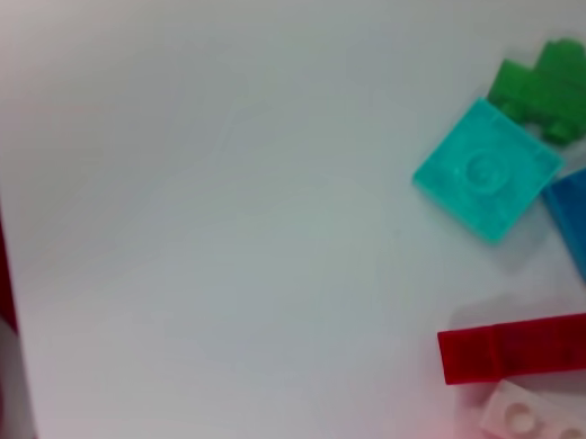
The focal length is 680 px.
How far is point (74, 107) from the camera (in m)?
0.222
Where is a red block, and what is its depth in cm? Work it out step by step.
Location: (575, 341)
Opposite edges: (525, 320), (532, 373)
Apparent span = √((532 − 525)² + (373 − 320)²) = 53 px
Actual span ≈ 1.5 cm
Distance = focal length × actual span ÷ apparent span = 680 × 1.5 ÷ 53 = 19.2 cm
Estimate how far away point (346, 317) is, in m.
0.207
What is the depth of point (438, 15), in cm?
21.5
